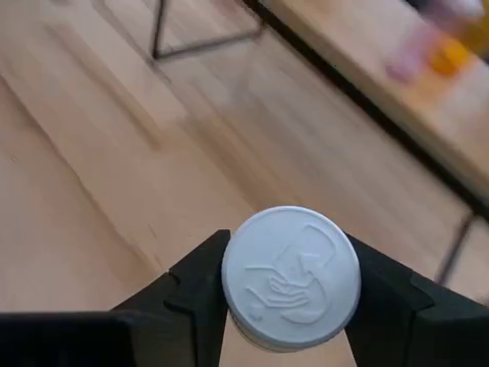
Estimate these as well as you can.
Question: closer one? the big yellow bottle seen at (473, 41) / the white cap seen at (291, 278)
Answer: Looks like the white cap.

